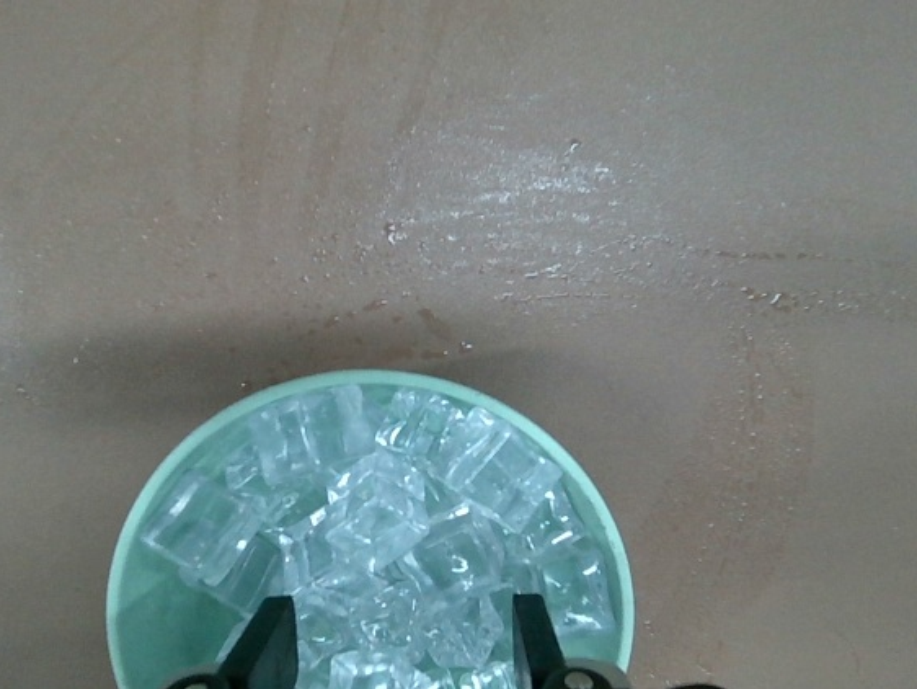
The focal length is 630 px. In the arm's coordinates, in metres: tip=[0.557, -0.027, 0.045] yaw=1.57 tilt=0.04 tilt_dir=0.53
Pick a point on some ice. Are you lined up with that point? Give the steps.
Ice: at (203, 529)
Where the gripper would land: (404, 597)
Offset right in the image ≈ -0.051 m
Offset up in the image ≈ 0.024 m
Image right, in the arm's axes = (cos(yaw), sin(yaw)) = (cos(1.57), sin(1.57)) = (0.001, 1.000)
Image up, in the arm's axes = (-sin(yaw), cos(yaw)) = (-1.000, 0.001)
Move = offset right × image right + offset up × image up = -0.051 × (0.001, 1.000) + 0.024 × (-1.000, 0.001) = (-0.024, -0.051) m
New position = tip + move = (0.557, -0.027) + (-0.024, -0.051) = (0.533, -0.078) m
Distance to move = √((-0.024)² + (-0.051)²) = 0.056 m
Lined up (within 0.02 m)? 0.056 ≥ 0.02, so no
